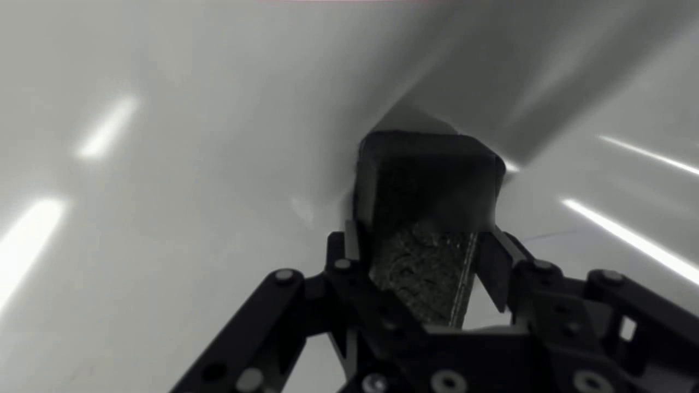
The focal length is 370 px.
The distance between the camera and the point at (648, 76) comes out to 163 millimeters.
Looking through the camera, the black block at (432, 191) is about 141 millimeters away.
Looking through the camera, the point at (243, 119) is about 165 millimeters away.
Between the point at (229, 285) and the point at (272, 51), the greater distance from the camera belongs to the point at (229, 285).
